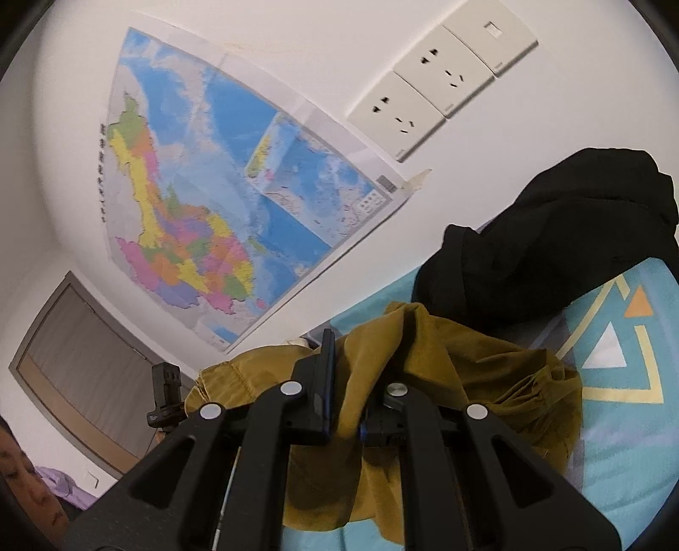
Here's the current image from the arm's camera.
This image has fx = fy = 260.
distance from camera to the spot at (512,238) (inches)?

8.0 inches

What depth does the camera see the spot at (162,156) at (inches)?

15.6 inches

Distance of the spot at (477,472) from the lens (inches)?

1.8 inches

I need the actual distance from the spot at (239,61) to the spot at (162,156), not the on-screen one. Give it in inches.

10.3 inches

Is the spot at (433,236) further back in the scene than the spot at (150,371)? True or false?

False

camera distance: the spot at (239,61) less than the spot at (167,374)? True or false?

True

